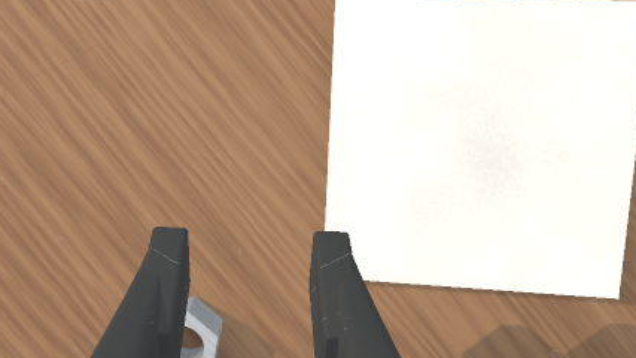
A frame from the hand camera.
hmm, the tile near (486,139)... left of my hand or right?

right

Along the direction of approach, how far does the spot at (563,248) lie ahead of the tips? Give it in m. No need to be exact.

0.03

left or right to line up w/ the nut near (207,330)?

left

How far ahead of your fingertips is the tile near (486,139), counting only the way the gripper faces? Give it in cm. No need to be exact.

4

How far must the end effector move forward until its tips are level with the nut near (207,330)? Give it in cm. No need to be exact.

2

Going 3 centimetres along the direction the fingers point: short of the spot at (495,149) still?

Yep

